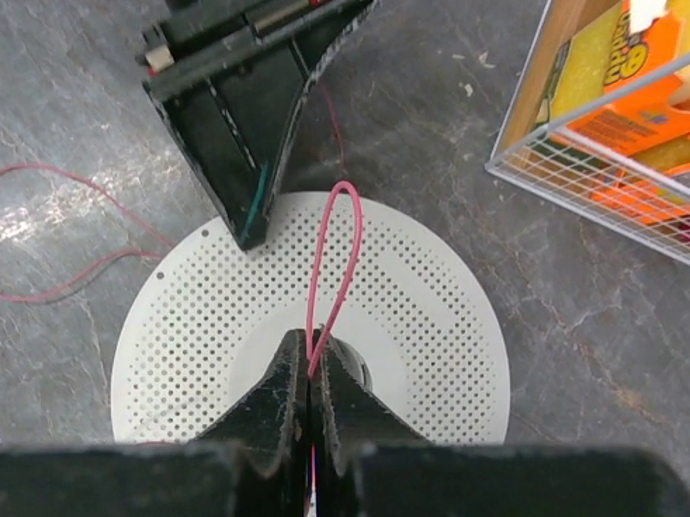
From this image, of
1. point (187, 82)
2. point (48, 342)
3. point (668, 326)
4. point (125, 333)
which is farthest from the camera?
point (668, 326)

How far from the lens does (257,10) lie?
0.222 m

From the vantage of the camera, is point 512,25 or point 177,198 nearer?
point 177,198

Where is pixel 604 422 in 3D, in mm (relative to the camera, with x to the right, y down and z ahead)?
(170, 108, 364)

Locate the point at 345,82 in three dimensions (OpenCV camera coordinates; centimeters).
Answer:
(0.0, -11.3, 35.8)

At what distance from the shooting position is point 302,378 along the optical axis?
0.355 feet

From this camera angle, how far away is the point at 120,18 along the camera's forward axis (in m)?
0.338

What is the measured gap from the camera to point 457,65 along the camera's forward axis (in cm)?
37.2

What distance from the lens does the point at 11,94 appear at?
322mm

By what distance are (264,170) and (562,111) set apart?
7.23 inches

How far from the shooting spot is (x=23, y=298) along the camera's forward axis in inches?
12.22

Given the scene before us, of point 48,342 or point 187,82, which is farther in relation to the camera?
point 48,342

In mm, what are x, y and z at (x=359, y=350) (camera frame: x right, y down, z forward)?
(7, 46, 275)

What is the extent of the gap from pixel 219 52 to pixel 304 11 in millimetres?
39

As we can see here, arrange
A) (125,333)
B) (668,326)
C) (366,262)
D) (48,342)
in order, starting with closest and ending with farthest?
(125,333) → (366,262) → (48,342) → (668,326)

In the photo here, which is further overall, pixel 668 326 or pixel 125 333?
pixel 668 326

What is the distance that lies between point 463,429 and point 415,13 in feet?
0.872

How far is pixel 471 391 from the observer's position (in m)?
0.282

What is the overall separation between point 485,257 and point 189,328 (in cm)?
19.7

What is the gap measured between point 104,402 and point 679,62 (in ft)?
1.060

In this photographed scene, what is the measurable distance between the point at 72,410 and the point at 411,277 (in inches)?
8.26

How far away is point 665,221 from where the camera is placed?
34.8 cm

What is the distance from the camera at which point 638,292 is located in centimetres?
37.7
